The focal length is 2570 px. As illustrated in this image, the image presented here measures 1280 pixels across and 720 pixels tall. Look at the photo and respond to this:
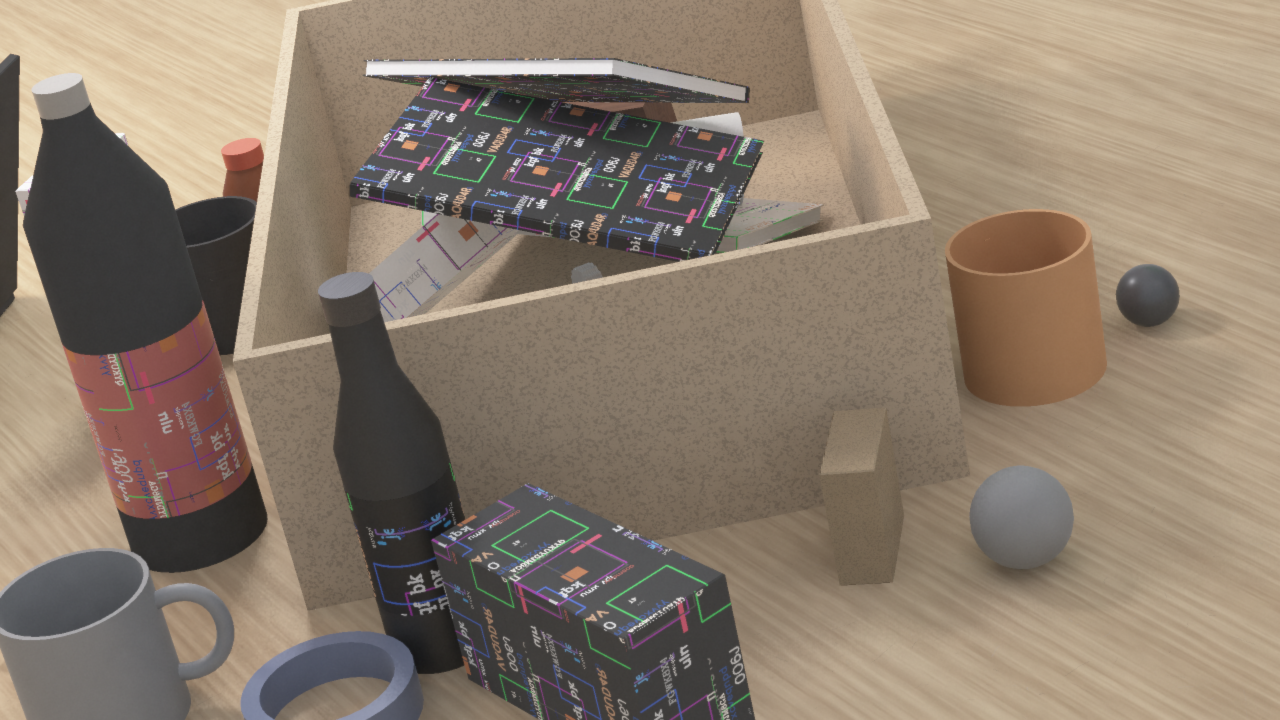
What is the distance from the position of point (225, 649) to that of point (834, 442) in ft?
1.182

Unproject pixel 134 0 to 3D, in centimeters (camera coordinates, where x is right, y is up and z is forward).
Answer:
(-52.1, 37.0, 264.4)

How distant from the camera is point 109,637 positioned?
1388mm

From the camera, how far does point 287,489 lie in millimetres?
1484

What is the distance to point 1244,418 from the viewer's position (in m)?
1.511

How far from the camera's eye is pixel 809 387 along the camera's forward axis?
58.19 inches

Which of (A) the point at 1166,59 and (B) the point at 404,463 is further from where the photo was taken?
(A) the point at 1166,59

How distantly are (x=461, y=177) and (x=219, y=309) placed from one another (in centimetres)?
27.9

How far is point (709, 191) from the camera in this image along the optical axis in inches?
64.93

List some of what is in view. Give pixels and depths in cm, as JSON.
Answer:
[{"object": "book", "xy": [566, 79], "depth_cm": 169.8}, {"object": "bottle", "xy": [138, 340], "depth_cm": 151.7}]

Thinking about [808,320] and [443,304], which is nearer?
[808,320]

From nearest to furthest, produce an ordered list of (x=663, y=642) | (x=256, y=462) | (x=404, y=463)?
1. (x=663, y=642)
2. (x=404, y=463)
3. (x=256, y=462)

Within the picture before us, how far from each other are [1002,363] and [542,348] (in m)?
0.296

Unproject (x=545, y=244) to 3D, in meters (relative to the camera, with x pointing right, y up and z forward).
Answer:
(-0.070, 0.086, 1.910)

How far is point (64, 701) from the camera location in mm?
1397

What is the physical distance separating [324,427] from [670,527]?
0.212 m

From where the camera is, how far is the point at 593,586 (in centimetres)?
130.8

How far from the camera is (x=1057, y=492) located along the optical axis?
4.569ft
